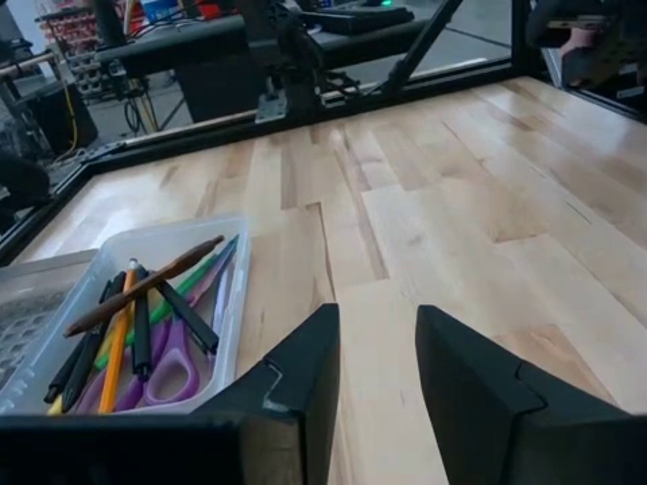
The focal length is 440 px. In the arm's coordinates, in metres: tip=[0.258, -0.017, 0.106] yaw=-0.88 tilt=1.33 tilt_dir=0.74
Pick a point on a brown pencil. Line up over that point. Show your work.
Brown pencil: pixel (105, 310)
Where the gripper would land: below the picture
Offset right in the picture ≈ -0.211 m
Offset up in the picture ≈ 0.163 m
Picture right, in the arm's axes = (cos(yaw), sin(yaw)) = (cos(-0.88), sin(-0.88)) = (0.637, -0.771)
Picture up, in the arm's axes = (-sin(yaw), cos(yaw)) = (0.771, 0.637)
Move = offset right · picture right + offset up · picture up = -0.211 · (0.637, -0.771) + 0.163 · (0.771, 0.637) = (-0.009, 0.267) m
New position = tip + move = (0.258, -0.017) + (-0.009, 0.267) = (0.249, 0.250) m
Distance to move = √((-0.009)² + 0.267²) = 0.267 m
Already lined up (within 0.02 m)? 0.267 ≥ 0.02, so no
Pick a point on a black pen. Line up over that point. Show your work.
Black pen: pixel (93, 338)
Where the gripper would land: below the picture
Offset right in the picture ≈ -0.215 m
Offset up in the picture ≈ 0.142 m
Picture right, in the arm's axes = (cos(yaw), sin(yaw)) = (cos(-0.88), sin(-0.88)) = (0.637, -0.771)
Picture up, in the arm's axes = (-sin(yaw), cos(yaw)) = (0.771, 0.637)
Move = offset right · picture right + offset up · picture up = -0.215 · (0.637, -0.771) + 0.142 · (0.771, 0.637) = (-0.027, 0.256) m
New position = tip + move = (0.258, -0.017) + (-0.027, 0.256) = (0.231, 0.239) m
Distance to move = √((-0.027)² + 0.256²) = 0.257 m
Already lined up (within 0.02 m)? 0.257 ≥ 0.02, so no
